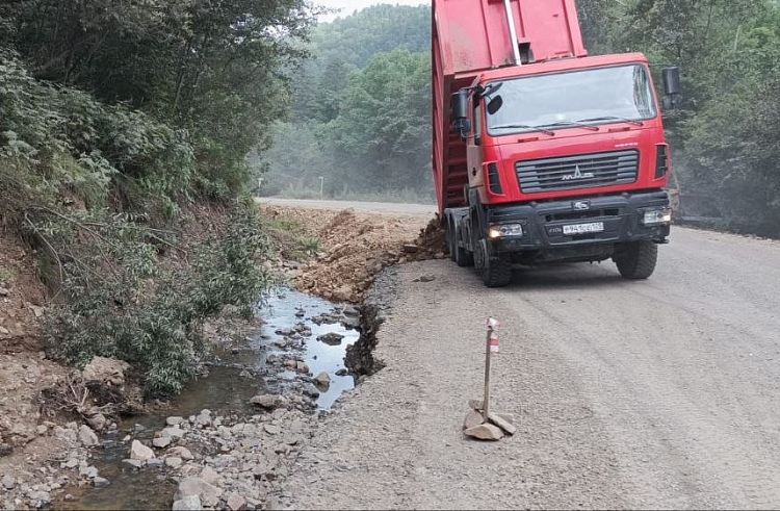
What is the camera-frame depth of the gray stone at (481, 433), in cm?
455.1
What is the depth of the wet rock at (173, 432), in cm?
576.2
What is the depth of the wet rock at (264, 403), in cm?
659.0
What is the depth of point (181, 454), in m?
5.35
